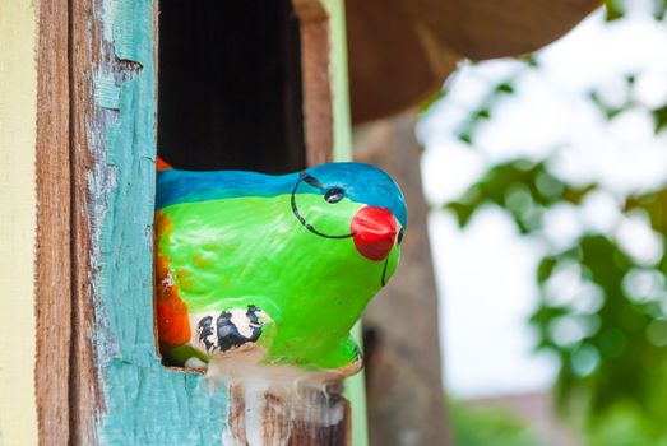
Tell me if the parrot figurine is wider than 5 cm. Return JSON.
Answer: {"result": true}
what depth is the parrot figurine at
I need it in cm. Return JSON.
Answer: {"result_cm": 60.9}
